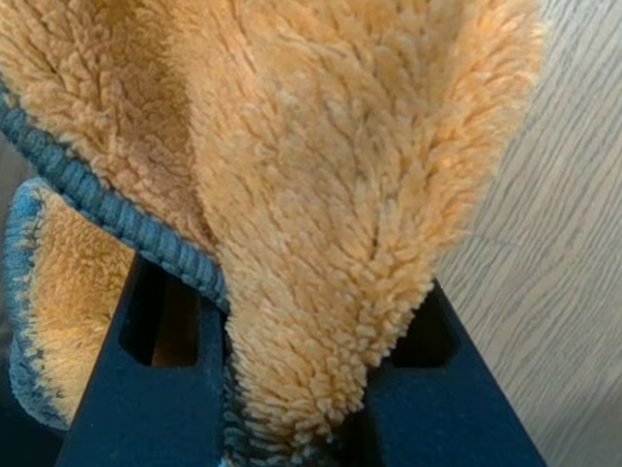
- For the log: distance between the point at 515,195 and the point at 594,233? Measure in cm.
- around 6.7 centimeters
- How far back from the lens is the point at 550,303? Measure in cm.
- around 52.7 centimeters
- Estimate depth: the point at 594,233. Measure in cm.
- around 50.1 centimeters
